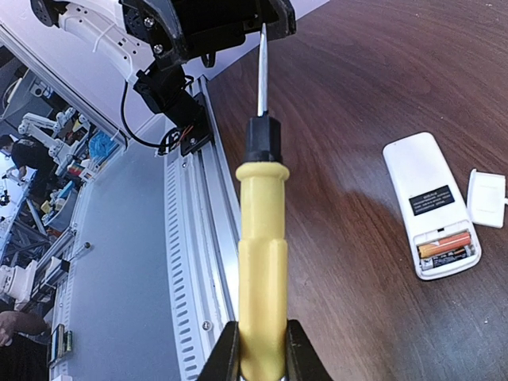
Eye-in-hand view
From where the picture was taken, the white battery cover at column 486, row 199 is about 16.9 cm away.
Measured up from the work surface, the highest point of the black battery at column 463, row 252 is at 1.5 cm.
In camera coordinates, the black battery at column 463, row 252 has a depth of 15.5 cm.
